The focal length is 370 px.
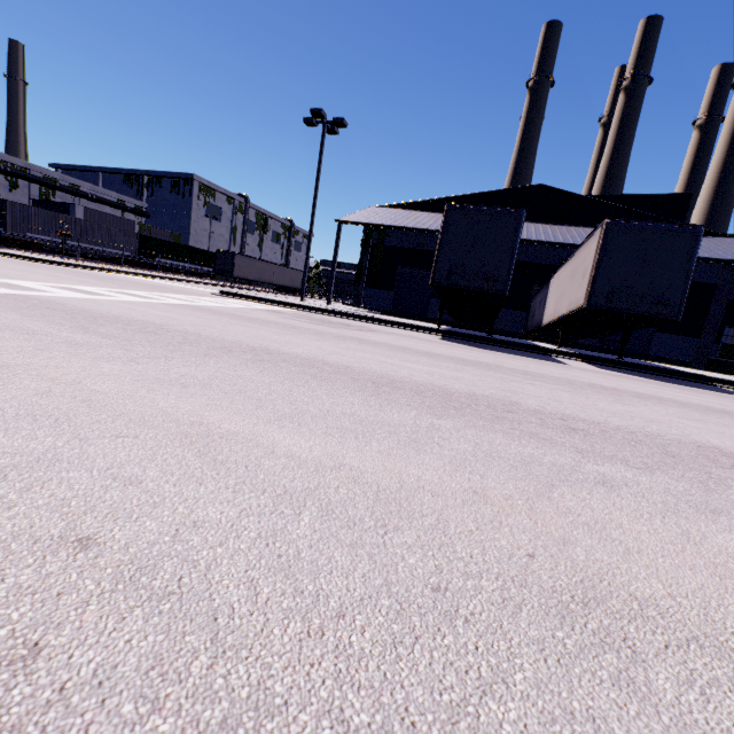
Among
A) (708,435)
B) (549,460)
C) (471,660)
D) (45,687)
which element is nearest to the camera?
(45,687)

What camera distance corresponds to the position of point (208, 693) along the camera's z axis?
0.75 metres

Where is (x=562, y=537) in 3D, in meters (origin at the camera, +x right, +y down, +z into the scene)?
(0.82, 0.72, 1.54)

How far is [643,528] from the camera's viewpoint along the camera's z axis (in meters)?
1.74

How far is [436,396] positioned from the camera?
3.80 meters

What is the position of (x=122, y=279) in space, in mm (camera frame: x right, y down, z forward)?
(-12114, -4340, 18156)

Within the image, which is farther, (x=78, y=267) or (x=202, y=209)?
(x=202, y=209)

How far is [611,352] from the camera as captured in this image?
25.2 metres

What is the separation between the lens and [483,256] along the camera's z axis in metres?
12.3

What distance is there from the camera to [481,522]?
1.55 meters

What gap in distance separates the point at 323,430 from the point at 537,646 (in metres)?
1.55

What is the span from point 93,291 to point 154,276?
71.7 ft

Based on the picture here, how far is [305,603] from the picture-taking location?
100 cm

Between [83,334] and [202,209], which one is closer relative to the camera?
[83,334]

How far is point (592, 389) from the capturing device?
6.32 meters

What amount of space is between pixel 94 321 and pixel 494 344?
12.4 metres

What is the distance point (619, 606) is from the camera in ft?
3.91

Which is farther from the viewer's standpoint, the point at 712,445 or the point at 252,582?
the point at 712,445

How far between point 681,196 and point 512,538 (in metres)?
31.6

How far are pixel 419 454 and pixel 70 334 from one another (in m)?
3.92

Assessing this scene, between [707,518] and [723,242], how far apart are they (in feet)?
93.1

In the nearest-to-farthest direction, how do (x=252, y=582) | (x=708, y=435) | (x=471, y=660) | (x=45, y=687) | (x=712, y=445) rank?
(x=45, y=687), (x=471, y=660), (x=252, y=582), (x=712, y=445), (x=708, y=435)

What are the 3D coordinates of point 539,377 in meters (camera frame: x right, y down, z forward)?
(3.15, 0.20, 6.69)
